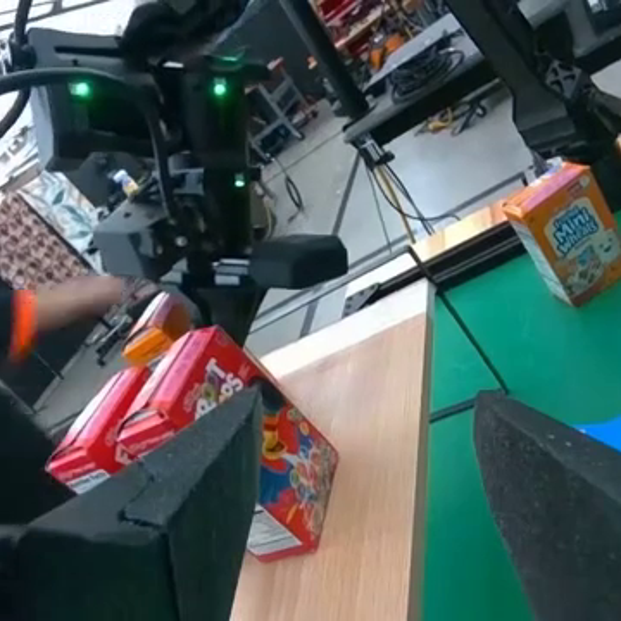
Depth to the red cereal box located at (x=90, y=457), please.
30.2 cm.
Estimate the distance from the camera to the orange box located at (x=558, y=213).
50.5 cm.
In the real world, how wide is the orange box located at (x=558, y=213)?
7.9 cm.
